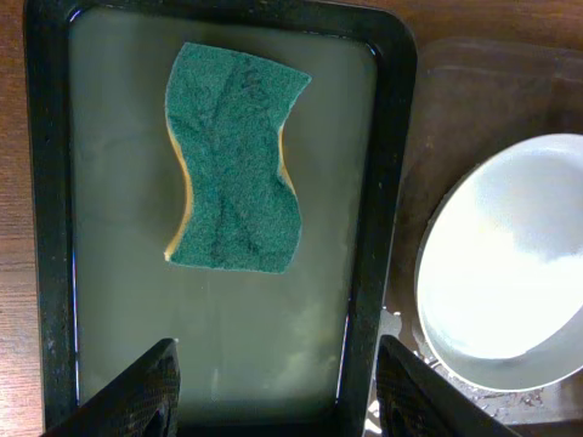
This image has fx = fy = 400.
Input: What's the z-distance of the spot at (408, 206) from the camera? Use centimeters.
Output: 26.8 cm.
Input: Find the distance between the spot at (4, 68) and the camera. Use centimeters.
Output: The spot at (4, 68) sits about 20.4 cm away.
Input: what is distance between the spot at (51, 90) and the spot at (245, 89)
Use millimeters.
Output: About 97 mm apart.
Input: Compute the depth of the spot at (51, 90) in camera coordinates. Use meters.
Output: Its depth is about 0.193 m.
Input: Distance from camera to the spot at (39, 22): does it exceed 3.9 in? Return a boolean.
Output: True
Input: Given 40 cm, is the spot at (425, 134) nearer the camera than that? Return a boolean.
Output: True
